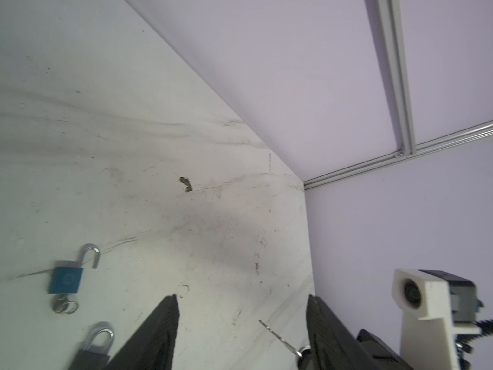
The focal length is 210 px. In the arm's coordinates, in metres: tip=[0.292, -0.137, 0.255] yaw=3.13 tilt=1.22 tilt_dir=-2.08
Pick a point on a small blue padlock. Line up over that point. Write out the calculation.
Small blue padlock: pixel (65, 275)
Where the gripper would land: (58, 314)
Gap right in the image ≈ -0.008 m (measured in the arm's xy plane; from this camera angle, the point appears right of the landing spot)
Gap up in the image ≈ 0.034 m
Image right, in the arm's axes = (cos(yaw), sin(yaw)) = (cos(3.13), sin(3.13)) = (-1.000, 0.012)
Image up, in the arm's axes = (-sin(yaw), cos(yaw)) = (-0.012, -1.000)
Move = gap right × image right + gap up × image up = -0.008 × (-1.000, 0.012) + 0.034 × (-0.012, -1.000) = (0.008, -0.034) m
New position = tip + move = (0.292, -0.137) + (0.008, -0.034) = (0.300, -0.171) m
Length of the move = √(0.008² + (-0.034)²) = 0.035 m
Lined up already (within 0.02 m)? 0.035 ≥ 0.02, so no
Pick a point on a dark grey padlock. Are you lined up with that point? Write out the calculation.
Dark grey padlock: pixel (91, 359)
Where the gripper would land: (58, 314)
Gap right in the image ≈ 0.038 m
Gap up in the image ≈ -0.038 m
Image right, in the arm's axes = (cos(yaw), sin(yaw)) = (cos(3.13), sin(3.13)) = (-1.000, 0.012)
Image up, in the arm's axes = (-sin(yaw), cos(yaw)) = (-0.012, -1.000)
Move = gap right × image right + gap up × image up = 0.038 × (-1.000, 0.012) + (-0.038) × (-0.012, -1.000) = (-0.038, 0.038) m
New position = tip + move = (0.292, -0.137) + (-0.038, 0.038) = (0.254, -0.099) m
Length of the move = √((-0.038)² + 0.038²) = 0.054 m
Lined up (within 0.02 m)? 0.054 ≥ 0.02, so no
